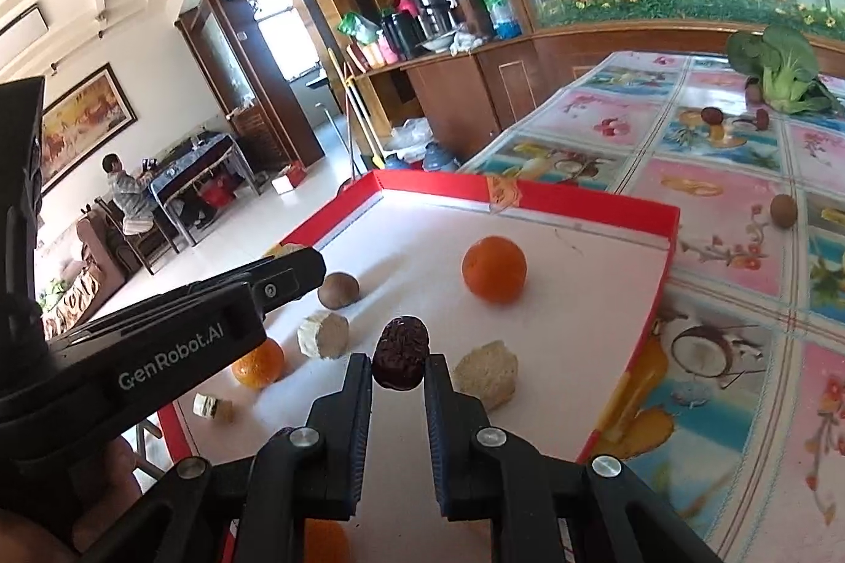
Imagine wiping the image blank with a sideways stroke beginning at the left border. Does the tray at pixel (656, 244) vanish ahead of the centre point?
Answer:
no
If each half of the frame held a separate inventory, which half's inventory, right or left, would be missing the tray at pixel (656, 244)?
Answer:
left
